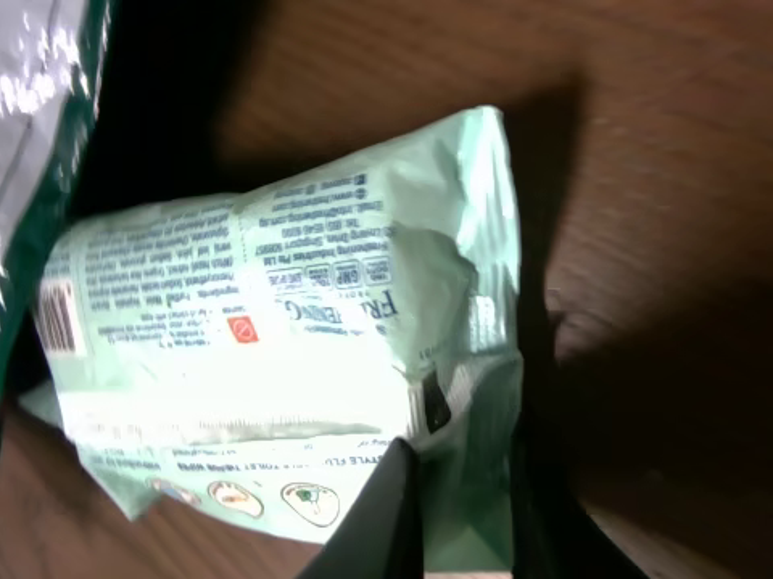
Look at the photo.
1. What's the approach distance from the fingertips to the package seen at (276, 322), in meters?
Measured along the approach axis, the fingertips are short of the package seen at (276, 322) by 0.006 meters.
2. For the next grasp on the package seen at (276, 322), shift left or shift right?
To bring the tool in line with the package seen at (276, 322), nudge it left.
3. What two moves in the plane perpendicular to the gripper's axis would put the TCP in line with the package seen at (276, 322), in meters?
To line the gripper up with the package seen at (276, 322) in its own frame, it should move 0.030 meters to the left and 0.029 meters up.
